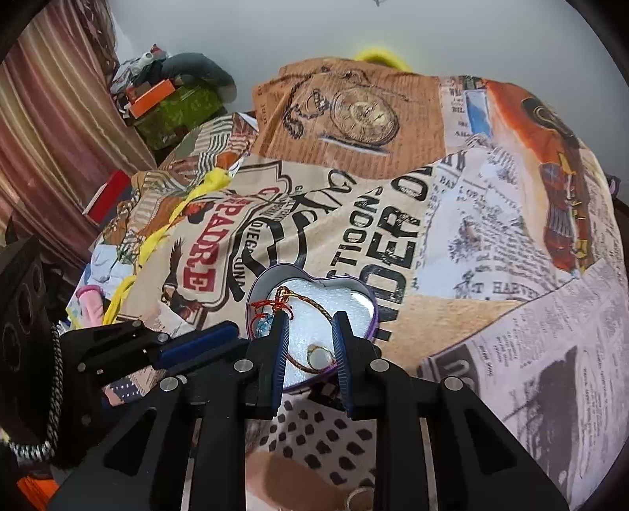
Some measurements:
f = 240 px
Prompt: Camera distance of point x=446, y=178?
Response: 23.2 cm.

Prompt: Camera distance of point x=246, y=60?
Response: 102.2 cm.

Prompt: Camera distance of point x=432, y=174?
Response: 23.1 cm.

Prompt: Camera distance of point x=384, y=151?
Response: 37.0 cm.

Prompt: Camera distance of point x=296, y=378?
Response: 15.0 cm.

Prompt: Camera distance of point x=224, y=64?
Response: 106.3 cm.

